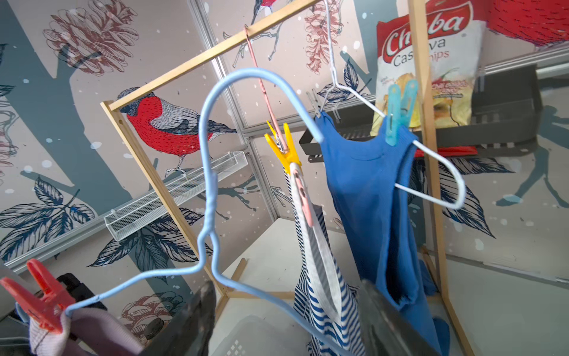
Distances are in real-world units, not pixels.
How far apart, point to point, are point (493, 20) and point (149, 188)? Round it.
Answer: 91 cm
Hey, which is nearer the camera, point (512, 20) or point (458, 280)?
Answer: Point (512, 20)
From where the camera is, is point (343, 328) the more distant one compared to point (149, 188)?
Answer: No
